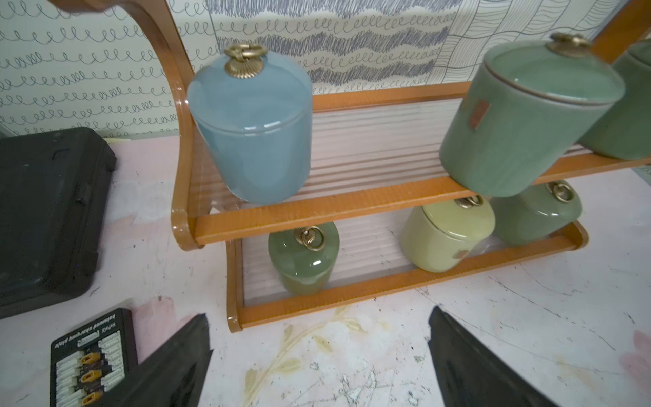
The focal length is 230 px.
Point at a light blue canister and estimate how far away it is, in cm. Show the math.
Position in the image: (249, 94)
Edge pixels: (207, 145), (311, 97)
Size in pixels = √((311 - 207)² + (145 - 97)²) = 115 px
Actual size ≈ 6.7 cm
Depth = focal length · actual size / size in pixels = 230 · 6.7 / 115 = 13.4 cm
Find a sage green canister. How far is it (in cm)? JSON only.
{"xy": [543, 88], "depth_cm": 13.3}
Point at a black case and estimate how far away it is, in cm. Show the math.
Position in the image: (57, 167)
Edge pixels: (57, 131), (57, 302)
Size in pixels = 302 - 131 = 171 px
Actual size ≈ 22.7 cm
Depth = focal length · actual size / size in pixels = 230 · 22.7 / 171 = 30.5 cm
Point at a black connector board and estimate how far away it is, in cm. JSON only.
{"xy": [93, 358], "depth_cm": 23.8}
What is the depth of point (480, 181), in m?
0.186
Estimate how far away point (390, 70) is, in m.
0.462
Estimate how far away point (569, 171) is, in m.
0.217
